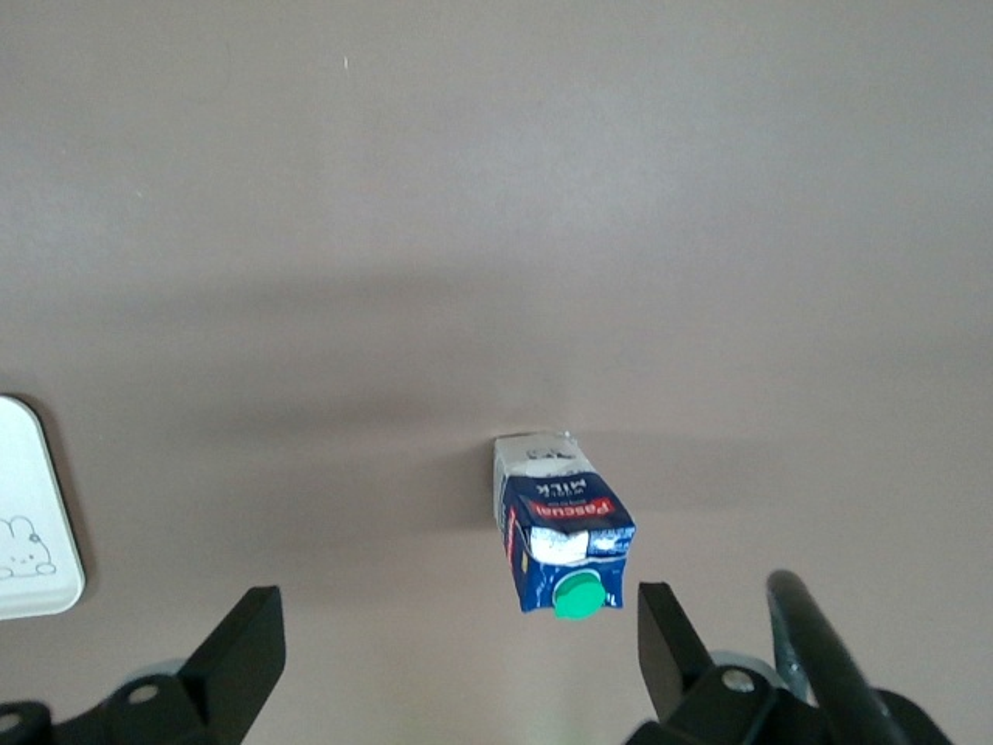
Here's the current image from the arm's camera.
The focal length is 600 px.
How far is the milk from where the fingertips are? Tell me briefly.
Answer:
Measured at the fingertips, my distance to the milk is 210 millimeters.
